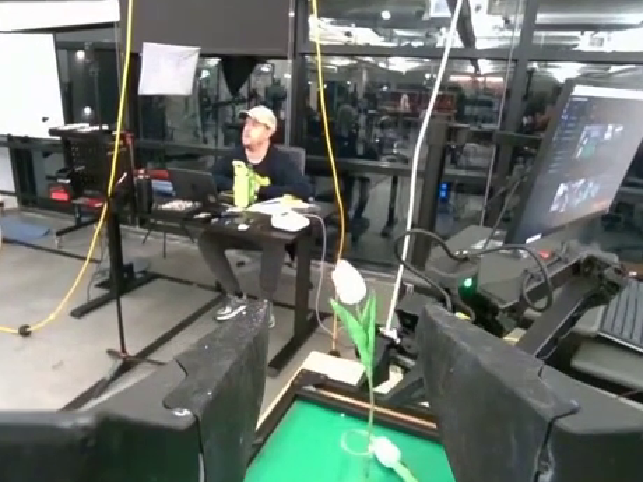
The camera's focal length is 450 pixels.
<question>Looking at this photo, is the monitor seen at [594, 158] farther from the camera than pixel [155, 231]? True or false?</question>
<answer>false</answer>
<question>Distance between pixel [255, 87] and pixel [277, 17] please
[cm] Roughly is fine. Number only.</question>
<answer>54</answer>
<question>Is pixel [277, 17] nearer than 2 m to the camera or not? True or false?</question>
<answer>false</answer>
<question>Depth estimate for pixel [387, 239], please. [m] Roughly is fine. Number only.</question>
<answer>3.73</answer>
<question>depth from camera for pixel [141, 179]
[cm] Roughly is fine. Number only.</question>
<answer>224</answer>
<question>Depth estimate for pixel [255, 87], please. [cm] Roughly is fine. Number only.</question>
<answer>355</answer>
